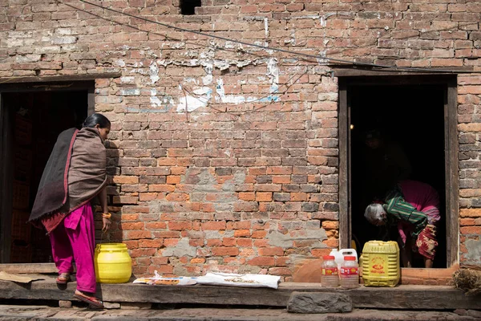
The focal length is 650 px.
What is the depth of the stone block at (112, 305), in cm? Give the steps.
Endpoints: (103, 305), (120, 306)
Real span ≈ 17.0 cm
Apparent span = √((120 - 103)² + (306 - 305)²) = 17 px
Depth = focal length · real span / apparent span = 650 · 17.0 / 17 = 650.0 cm
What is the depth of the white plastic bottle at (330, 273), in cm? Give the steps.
Endpoints: (330, 255), (329, 287)
Real span ≈ 30.9 cm
Apparent span = √((330 - 329)² + (287 - 255)²) = 32 px
Depth = focal length · real span / apparent span = 650 · 30.9 / 32 = 627.7 cm
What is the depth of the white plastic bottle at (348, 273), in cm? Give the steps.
Endpoints: (348, 254), (348, 288)
Real span ≈ 32.2 cm
Apparent span = 288 - 254 = 34 px
Depth = focal length · real span / apparent span = 650 · 32.2 / 34 = 615.6 cm
